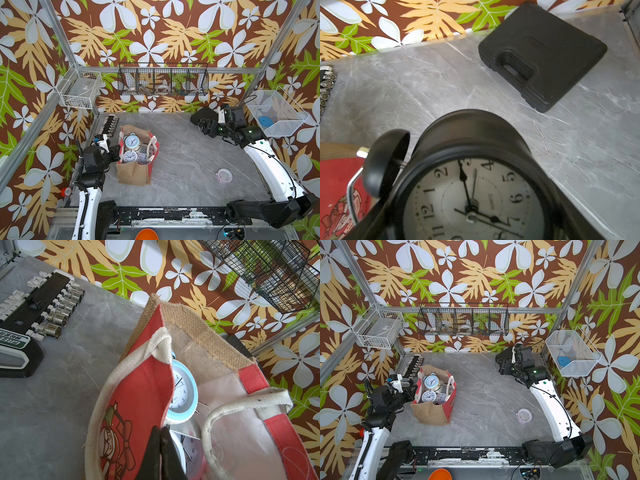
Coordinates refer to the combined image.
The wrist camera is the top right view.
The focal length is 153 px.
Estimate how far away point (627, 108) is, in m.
0.335
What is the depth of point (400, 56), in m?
0.556
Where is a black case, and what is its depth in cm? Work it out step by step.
Pixel: (543, 54)
Edges: (506, 19), (576, 82)
Span in pixels = sqrt((576 - 506)^2 + (82 - 19)^2) = 94 px
Real span: about 22.6 cm
Depth = focal length * real span / span in pixels = 153 * 22.6 / 94 = 36.8 cm
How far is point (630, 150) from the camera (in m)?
0.311
